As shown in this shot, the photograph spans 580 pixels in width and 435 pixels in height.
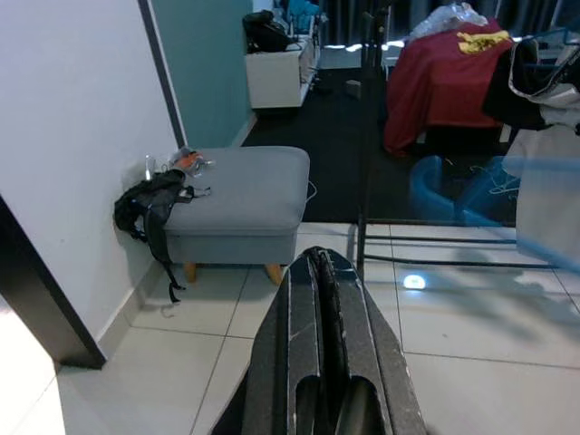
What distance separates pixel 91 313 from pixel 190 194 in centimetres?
44.4

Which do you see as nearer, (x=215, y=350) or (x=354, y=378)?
(x=354, y=378)

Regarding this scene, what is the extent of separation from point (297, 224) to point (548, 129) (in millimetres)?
722

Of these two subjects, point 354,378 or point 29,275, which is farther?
point 29,275

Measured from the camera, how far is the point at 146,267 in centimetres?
129.2

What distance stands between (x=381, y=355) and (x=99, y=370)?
1240 millimetres

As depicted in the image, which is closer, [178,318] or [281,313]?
[281,313]

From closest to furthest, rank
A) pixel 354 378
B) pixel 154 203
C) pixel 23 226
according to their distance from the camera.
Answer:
pixel 354 378 < pixel 23 226 < pixel 154 203

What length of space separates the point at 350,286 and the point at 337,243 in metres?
1.444

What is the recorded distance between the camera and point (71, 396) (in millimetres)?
1016

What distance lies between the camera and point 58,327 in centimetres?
97.4

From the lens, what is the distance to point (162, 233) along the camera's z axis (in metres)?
1.090

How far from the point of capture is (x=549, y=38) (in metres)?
0.876

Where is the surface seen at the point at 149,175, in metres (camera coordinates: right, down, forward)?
(-0.454, -0.128, 1.165)

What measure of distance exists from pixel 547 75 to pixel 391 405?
1.049m

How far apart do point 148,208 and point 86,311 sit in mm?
329

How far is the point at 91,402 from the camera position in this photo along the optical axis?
995 millimetres

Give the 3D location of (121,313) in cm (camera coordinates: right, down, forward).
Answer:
(-54.0, 31.0, 115.9)

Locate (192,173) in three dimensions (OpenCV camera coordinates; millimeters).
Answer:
(-349, -148, 1288)

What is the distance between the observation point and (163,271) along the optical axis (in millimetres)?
1381

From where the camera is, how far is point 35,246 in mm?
861

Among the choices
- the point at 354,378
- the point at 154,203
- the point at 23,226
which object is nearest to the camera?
the point at 354,378

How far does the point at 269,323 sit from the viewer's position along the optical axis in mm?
81
